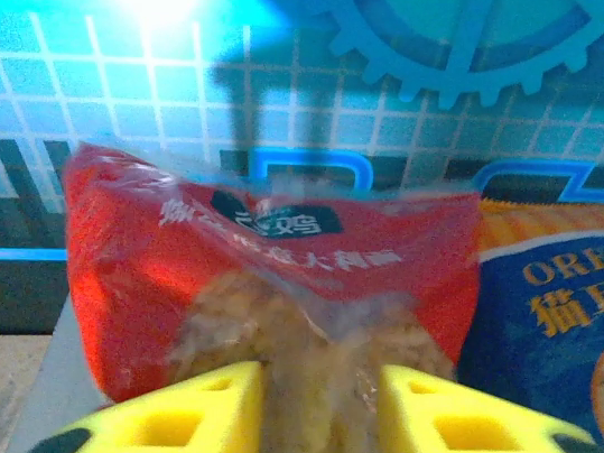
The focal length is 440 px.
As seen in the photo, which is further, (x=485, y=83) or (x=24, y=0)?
(x=485, y=83)

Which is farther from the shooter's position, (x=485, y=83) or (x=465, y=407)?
(x=485, y=83)

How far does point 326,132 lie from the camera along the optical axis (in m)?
0.386

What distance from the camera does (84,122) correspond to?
1.213 ft

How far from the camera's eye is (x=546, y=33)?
12.95 inches

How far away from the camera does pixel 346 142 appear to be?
1.292ft

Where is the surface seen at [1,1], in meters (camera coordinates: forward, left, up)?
(0.304, 0.207, 0.155)

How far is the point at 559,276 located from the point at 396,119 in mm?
243

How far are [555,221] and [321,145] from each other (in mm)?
237

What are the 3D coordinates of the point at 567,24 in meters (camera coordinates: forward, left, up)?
(0.325, -0.203, 0.154)

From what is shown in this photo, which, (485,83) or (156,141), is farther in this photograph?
(156,141)

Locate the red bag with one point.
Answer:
(178, 249)

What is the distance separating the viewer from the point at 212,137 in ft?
1.262

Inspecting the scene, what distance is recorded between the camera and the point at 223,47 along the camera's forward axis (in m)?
0.331

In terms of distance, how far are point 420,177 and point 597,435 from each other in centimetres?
31.4

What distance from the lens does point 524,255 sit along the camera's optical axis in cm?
17.6

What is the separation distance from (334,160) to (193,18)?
16.8 cm

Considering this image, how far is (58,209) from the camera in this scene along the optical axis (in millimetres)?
435
